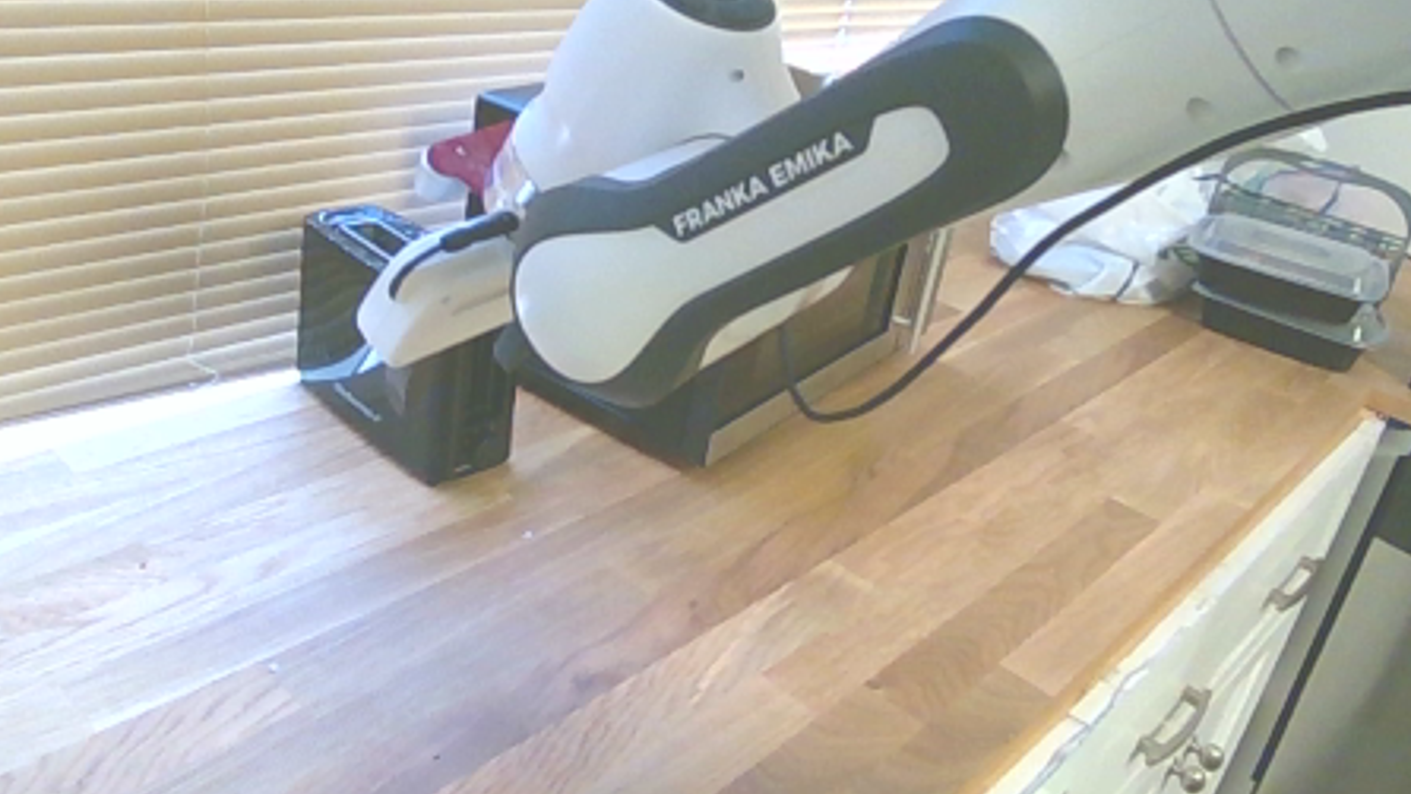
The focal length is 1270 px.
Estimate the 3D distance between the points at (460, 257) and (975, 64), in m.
0.320
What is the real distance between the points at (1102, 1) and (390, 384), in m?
0.499
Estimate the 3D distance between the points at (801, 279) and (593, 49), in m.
0.176
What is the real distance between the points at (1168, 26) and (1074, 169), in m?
0.054
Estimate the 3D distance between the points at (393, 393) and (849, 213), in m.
0.409
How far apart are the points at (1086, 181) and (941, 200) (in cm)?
5.3
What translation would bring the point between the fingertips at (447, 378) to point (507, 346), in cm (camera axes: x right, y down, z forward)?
3.7, -2.0, 1.3
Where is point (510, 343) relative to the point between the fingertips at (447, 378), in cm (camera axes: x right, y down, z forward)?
4.0, -2.3, 1.0
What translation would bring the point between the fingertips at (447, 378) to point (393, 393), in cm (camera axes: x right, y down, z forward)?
-2.5, 0.8, -4.4
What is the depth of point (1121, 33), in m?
0.405
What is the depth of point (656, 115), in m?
0.583
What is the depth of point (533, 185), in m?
0.638
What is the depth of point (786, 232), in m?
0.465
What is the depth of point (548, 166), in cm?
62.7
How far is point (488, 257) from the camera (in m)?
0.661
